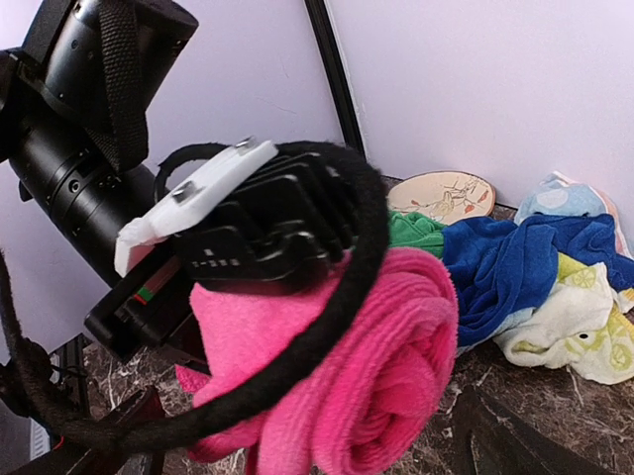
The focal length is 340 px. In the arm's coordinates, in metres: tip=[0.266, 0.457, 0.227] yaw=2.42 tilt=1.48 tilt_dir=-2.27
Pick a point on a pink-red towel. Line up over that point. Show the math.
Pink-red towel: pixel (351, 420)
Going straight down, the gripper lands at: (309, 410)
Gap right in the picture ~ 0.015 m
Gap up in the picture ~ -0.014 m
Picture right, in the arm's axes = (cos(yaw), sin(yaw)) = (cos(2.42), sin(2.42)) = (-0.751, 0.661)
Picture up, in the arm's axes = (-sin(yaw), cos(yaw)) = (-0.661, -0.751)
Move = gap right * picture right + gap up * picture up = 0.015 * (-0.751, 0.661) + (-0.014) * (-0.661, -0.751) = (-0.002, 0.020) m
Target = tip + move = (0.266, 0.457) + (-0.002, 0.020) = (0.264, 0.477) m
Length of the move = sqrt((-0.002)**2 + 0.020**2) = 0.02010 m
Already lined up (within 0.02 m)? 0.02010 >= 0.02, so no
